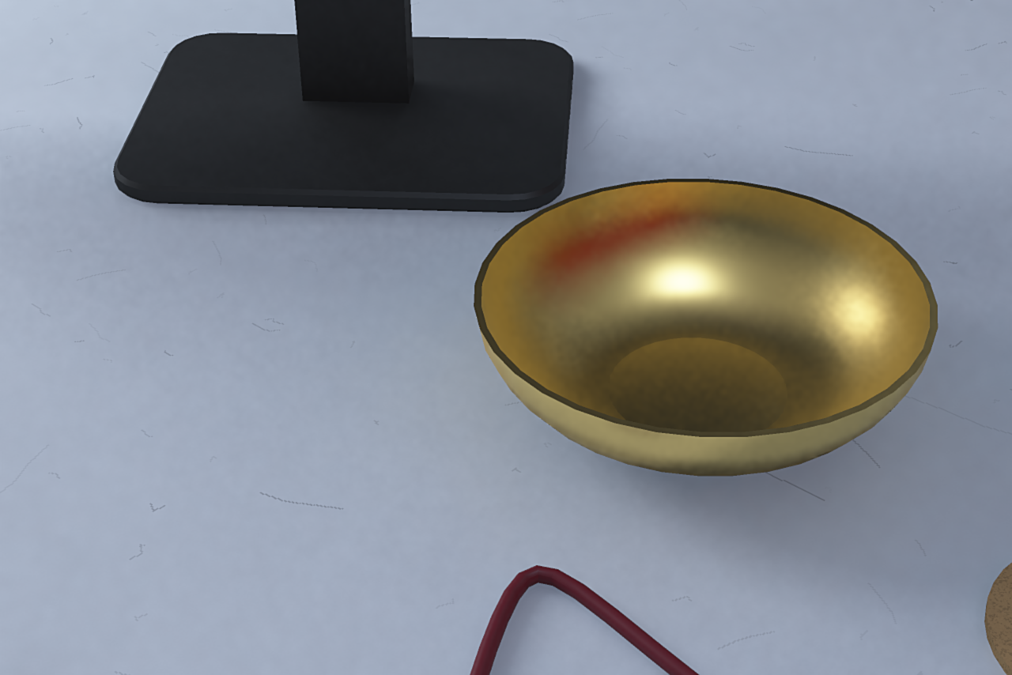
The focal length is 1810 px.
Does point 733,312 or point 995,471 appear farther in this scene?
point 733,312

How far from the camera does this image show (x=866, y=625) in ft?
2.060

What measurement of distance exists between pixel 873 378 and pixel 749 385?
0.051 metres

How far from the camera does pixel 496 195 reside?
85.0cm

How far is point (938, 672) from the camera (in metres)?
0.609

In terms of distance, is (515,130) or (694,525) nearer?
(694,525)

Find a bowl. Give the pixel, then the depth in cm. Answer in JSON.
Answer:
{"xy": [704, 323], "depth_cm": 77.0}

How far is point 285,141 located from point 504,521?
296mm

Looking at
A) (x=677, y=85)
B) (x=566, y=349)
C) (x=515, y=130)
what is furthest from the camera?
(x=677, y=85)

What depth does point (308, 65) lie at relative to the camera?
3.009ft

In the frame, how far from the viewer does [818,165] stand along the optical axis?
889 mm

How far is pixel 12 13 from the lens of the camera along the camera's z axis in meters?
1.041

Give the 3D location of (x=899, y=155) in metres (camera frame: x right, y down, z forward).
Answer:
(0.195, -0.091, 0.897)

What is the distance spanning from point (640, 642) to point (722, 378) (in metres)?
0.158

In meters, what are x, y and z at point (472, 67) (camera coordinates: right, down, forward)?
(-0.018, -0.143, 0.958)

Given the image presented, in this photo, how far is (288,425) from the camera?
28.49 inches

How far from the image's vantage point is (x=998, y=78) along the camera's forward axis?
0.963 m

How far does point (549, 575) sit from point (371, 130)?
0.332 m
